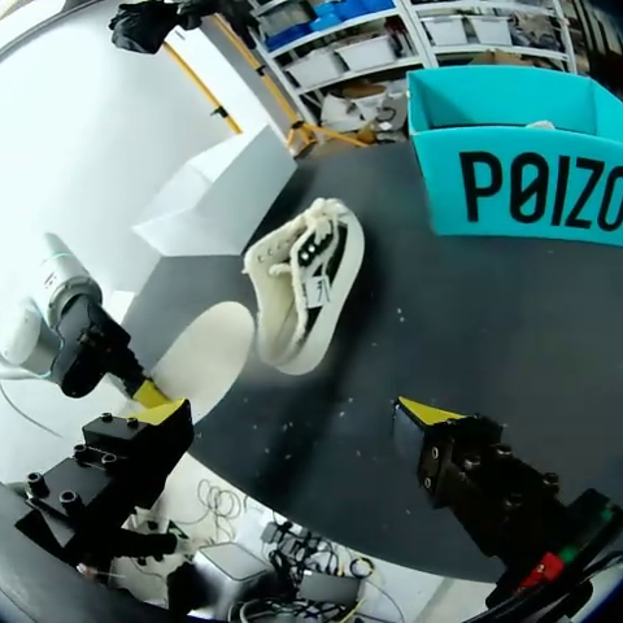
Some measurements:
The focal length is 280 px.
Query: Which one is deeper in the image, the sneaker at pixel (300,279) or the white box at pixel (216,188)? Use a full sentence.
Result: Given the white box at pixel (216,188) and the sneaker at pixel (300,279), the farther one from the lens is the white box.
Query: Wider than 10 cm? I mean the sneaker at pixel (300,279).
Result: Yes
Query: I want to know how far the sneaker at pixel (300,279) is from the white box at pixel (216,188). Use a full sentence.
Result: The estimated distance from the white box at pixel (216,188) to the sneaker at pixel (300,279) is 0.299 m.
